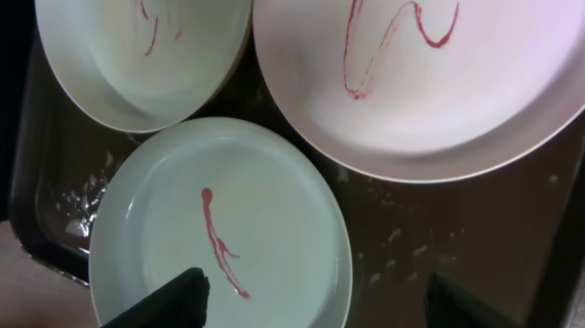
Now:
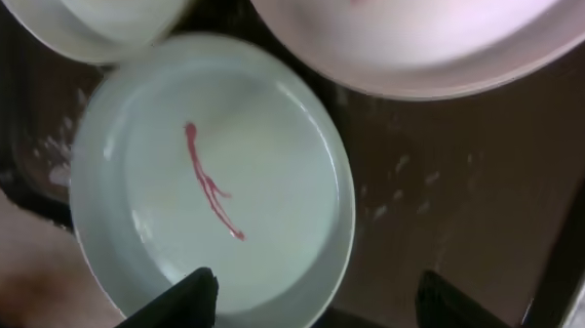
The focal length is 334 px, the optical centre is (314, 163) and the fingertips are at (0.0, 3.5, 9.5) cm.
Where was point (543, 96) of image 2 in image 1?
[512, 185]
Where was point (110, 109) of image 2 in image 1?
[137, 172]
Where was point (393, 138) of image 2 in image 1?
[386, 213]
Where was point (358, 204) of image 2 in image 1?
[355, 269]
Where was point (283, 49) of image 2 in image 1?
[293, 132]
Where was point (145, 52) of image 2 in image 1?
[176, 127]
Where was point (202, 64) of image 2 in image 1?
[224, 140]
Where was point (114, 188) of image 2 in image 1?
[130, 242]
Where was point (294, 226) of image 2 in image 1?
[296, 287]
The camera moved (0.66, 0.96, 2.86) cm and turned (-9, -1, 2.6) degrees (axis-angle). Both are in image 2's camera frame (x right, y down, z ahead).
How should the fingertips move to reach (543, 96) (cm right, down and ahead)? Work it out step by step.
Match in image 1: (512, 185)
Lens distortion: small
Corrected for the turn = (512, 185) rotated by (9, 1, -2.6) degrees = (520, 123)
Disparity in y = 123 - 96 = 27 px
Pixels from centre = 123 - 163 = -40 px
Depth = (focal length * move down - pixels from centre * move ahead) / disparity = (334 * 0.96 - (-40) * 2.86) / 27 = (320.64 - (-114.4)) / 27 = 435.04 / 27 = 16.1 cm
Right of the camera ≈ 11.2 cm
Down from the camera ≈ -3.3 cm
Offset = (right, down, depth) - fingertips = (11.2, -3.3, 16.1) - (0.0, 3.5, 9.5) = (11.2, -6.8, 6.6) cm
Between the fingers? no
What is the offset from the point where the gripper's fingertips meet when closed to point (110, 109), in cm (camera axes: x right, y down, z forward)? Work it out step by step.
Match in image 1: (137, 172)
Lens distortion: small
Corrected for the turn = (137, 172) rotated by (9, 1, -2.6) degrees = (143, 127)
Disparity in x = 143 - 110 = 33 px
Pixels from centre = 143 - 314 = -171 px
Depth = (focal length * move right - pixels from centre * move ahead) / disparity = (334 * 0.66 - (-171) * 2.86) / 33 = (220.44 - (-489.06)) / 33 = 709.5 / 33 = 21.5 cm
Right of the camera ≈ -13.3 cm
Down from the camera ≈ -3.6 cm
Offset = (right, down, depth) - fingertips = (-13.3, -3.6, 21.5) - (0.0, 3.5, 9.5) = (-13.3, -7.1, 12.0) cm
Between the fingers? no
